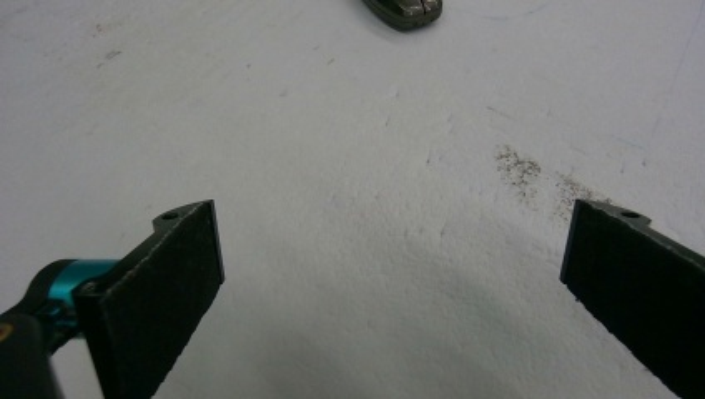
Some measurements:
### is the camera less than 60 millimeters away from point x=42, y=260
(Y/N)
N

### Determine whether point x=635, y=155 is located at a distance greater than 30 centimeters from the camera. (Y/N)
N

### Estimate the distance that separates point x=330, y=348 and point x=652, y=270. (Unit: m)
Approx. 0.087 meters

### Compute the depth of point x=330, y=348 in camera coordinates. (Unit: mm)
Approx. 116 millimeters

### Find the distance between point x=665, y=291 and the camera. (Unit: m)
Approx. 0.067 meters

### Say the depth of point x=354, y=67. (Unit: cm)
Approx. 18.7 centimeters

